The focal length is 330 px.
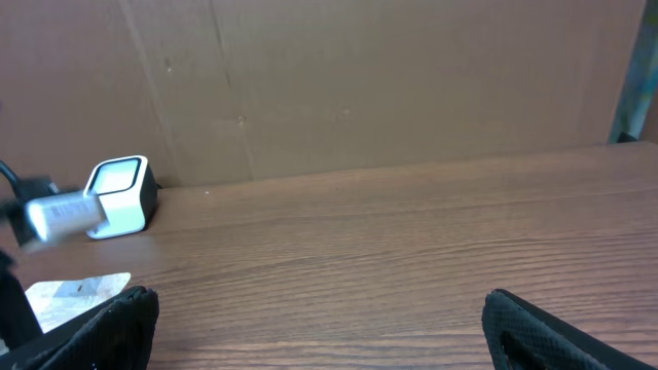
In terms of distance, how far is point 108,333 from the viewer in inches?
2.95

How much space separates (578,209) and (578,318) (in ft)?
0.678

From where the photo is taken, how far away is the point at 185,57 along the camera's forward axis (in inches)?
22.10

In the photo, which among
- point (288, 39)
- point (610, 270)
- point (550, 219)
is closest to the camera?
point (610, 270)

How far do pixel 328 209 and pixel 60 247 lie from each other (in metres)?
0.417

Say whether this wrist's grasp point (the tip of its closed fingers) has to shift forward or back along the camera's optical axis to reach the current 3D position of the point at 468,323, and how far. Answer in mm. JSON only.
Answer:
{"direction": "forward", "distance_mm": 206}

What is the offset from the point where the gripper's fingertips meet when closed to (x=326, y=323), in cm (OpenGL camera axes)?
(0.1, -9.9, -22.4)

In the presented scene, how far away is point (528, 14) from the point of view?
1.765 feet

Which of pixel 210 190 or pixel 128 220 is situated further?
pixel 210 190

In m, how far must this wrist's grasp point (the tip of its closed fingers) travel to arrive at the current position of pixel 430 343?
0.236

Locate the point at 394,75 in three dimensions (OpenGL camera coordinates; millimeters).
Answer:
(118, 188, -577)

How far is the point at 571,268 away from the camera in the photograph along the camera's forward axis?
345 millimetres

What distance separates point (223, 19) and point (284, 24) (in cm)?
9.8

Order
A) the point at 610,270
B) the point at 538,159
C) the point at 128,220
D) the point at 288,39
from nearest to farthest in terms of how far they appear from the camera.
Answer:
the point at 610,270
the point at 128,220
the point at 288,39
the point at 538,159

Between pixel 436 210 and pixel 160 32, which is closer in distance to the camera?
pixel 436 210

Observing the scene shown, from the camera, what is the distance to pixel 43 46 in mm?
555

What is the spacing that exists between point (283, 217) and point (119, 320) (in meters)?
0.432

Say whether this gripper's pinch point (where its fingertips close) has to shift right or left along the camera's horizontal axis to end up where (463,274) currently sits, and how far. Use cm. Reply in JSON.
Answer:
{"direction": "right", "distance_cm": 14.7}

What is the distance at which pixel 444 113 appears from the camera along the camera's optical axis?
1.990 feet

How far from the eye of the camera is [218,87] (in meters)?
0.585

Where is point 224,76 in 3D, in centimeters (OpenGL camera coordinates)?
(-17.5, 18.6, -57.6)

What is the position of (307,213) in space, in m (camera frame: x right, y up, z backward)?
(-0.028, -0.046, -0.516)

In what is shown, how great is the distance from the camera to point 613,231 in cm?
39.3

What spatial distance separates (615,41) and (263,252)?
66.6 centimetres

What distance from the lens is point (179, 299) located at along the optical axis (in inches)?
14.66

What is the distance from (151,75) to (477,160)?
0.604m

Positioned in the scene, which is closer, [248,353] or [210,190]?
[248,353]
